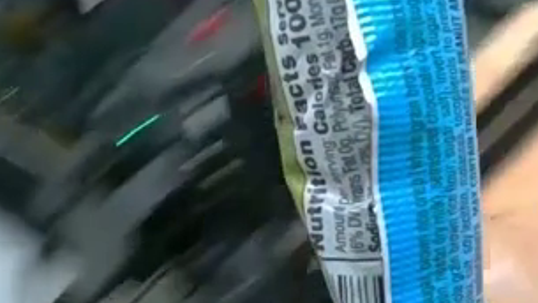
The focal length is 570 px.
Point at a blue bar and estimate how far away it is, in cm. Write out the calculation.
Position in the image: (378, 150)
Opposite edges: (303, 209), (478, 176)
Span in the image = sqrt((478 - 303)**2 + (209 - 176)**2) = 178 px
True span ~ 2.6 cm
Distance = focal length * true span / span in the image = 570 * 2.6 / 178 = 8.3 cm
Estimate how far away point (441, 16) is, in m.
0.08
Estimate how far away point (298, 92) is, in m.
0.08
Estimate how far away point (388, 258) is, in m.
0.08
